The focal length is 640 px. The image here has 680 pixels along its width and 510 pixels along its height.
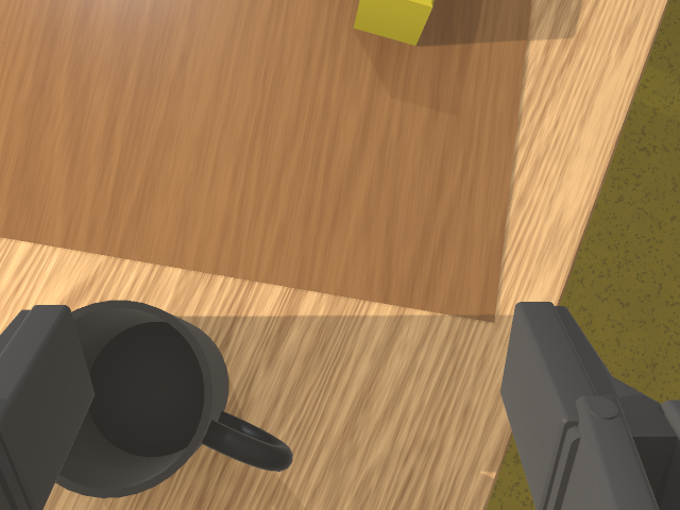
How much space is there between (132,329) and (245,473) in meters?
0.09

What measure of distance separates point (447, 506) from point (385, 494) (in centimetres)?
3.2

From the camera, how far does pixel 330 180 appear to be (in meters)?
0.34

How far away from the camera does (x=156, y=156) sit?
0.33m

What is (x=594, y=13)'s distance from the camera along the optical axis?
373 mm

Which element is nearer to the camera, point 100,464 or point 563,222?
point 100,464

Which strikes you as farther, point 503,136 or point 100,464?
point 503,136

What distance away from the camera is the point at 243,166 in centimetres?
33.5

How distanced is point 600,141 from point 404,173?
0.12 metres

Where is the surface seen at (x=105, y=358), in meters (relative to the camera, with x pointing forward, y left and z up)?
(0.309, 0.114, -0.051)

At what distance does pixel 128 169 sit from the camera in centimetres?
32.9

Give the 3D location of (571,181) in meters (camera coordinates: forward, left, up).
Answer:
(0.353, -0.128, 0.041)

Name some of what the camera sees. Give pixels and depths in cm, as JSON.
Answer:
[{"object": "mug", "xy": [154, 403], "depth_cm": 30.8}]

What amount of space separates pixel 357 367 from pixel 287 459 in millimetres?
78

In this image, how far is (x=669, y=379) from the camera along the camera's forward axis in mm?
1129

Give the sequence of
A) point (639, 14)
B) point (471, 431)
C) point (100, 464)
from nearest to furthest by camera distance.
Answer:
point (100, 464) → point (471, 431) → point (639, 14)

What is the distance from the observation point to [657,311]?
1.15 m

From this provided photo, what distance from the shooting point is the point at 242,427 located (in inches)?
11.43
